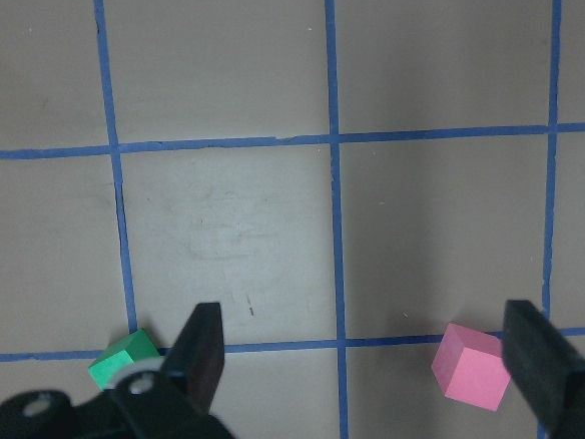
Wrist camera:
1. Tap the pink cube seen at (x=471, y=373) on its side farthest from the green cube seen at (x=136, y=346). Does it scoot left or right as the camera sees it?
left
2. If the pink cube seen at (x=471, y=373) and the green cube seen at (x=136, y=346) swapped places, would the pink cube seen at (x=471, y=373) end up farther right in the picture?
no
